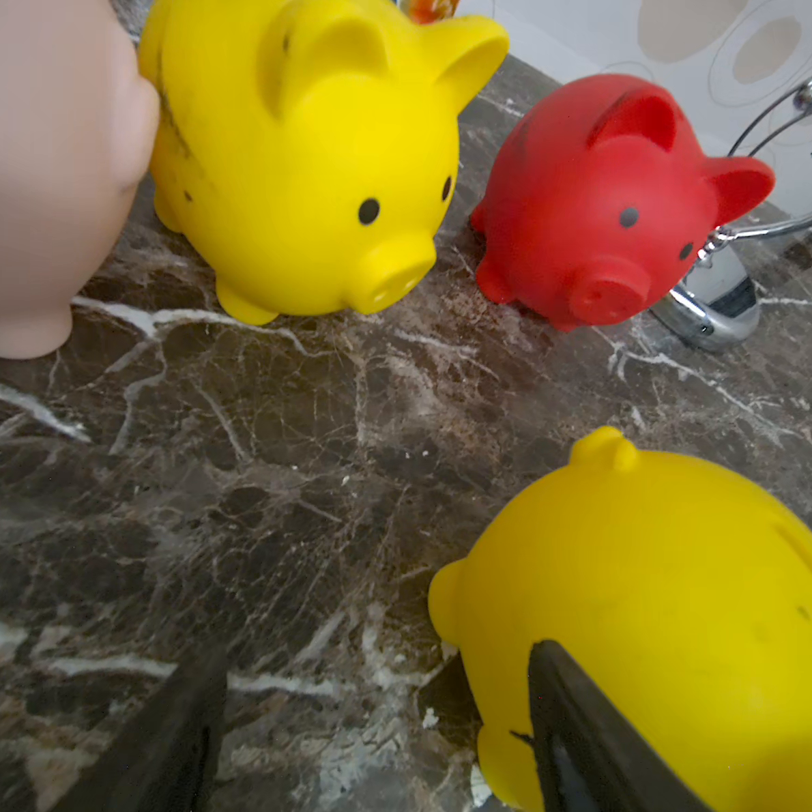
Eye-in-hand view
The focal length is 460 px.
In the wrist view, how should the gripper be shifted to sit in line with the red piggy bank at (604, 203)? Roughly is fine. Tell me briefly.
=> 10 cm to the right and 7 cm up.
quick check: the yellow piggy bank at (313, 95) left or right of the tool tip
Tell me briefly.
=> It's left for the yellow piggy bank at (313, 95).
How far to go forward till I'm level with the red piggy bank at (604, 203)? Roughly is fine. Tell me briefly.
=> 15 cm from the fingertips.
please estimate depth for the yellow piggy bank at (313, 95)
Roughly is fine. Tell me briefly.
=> About 12 cm from the camera.
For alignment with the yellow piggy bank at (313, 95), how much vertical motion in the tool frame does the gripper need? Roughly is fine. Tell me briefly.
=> 10 cm up in the wrist view.
